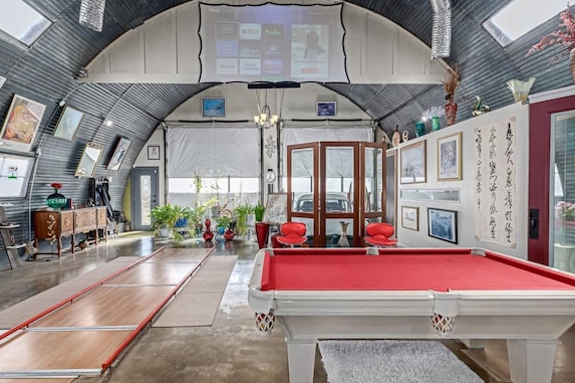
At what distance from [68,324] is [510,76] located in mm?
6604

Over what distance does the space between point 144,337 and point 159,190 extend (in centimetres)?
760

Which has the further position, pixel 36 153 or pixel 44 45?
pixel 36 153

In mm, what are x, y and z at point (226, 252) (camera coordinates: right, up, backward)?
(-1331, -1318, -6718)

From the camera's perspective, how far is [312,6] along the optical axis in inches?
227

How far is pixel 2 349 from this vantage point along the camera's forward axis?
265cm

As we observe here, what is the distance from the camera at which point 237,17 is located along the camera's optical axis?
5670 millimetres

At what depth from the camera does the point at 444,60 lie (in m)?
5.93

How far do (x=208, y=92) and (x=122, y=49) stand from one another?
13.9ft

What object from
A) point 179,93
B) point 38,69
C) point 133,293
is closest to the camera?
point 133,293

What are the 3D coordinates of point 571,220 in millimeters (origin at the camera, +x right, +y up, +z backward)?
(3090, -314, -3547)

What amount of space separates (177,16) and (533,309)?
21.7 ft

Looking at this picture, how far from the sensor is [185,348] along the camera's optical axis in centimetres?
278

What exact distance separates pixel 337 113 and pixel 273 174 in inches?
113

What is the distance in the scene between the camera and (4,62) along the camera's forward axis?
14.0 ft

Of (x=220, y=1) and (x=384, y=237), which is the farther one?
(x=220, y=1)

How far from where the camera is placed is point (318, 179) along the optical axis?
5.69m

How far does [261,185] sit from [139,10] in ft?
19.0

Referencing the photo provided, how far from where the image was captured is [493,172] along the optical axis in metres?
4.28

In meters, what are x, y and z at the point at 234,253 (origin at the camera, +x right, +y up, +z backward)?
(-1.14, -1.32, -6.63)

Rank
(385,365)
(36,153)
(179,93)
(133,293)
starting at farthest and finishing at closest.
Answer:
(179,93) > (36,153) > (133,293) > (385,365)

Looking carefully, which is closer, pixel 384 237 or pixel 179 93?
pixel 384 237

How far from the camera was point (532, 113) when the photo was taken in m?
3.67
